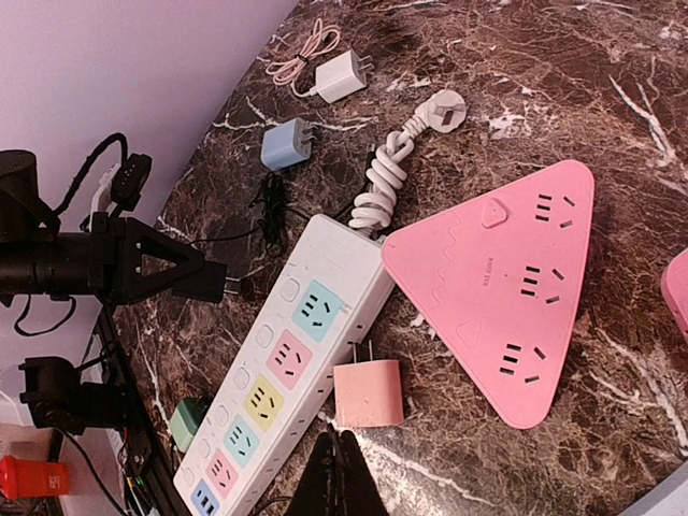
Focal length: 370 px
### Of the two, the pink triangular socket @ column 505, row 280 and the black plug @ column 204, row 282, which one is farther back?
black plug

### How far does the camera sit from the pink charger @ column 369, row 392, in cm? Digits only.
21.7

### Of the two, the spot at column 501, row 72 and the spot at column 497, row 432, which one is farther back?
spot at column 501, row 72

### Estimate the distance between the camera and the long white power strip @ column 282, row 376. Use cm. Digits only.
25.5

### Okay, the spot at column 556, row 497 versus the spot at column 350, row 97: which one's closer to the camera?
spot at column 556, row 497

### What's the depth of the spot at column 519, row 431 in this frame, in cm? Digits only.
18.1

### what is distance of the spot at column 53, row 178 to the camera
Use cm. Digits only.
41.8

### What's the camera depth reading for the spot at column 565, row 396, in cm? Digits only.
17.2

